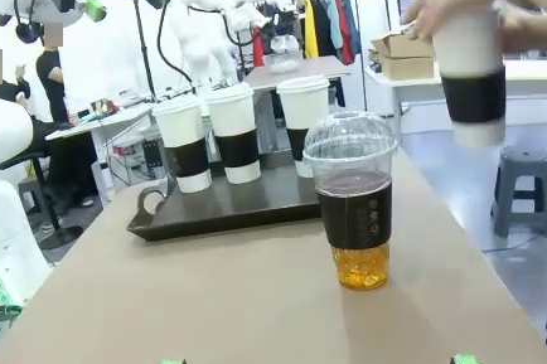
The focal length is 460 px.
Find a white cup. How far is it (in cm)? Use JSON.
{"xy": [304, 96], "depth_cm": 70.5}
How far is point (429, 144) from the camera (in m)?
3.90
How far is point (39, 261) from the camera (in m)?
0.82
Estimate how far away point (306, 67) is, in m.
2.65
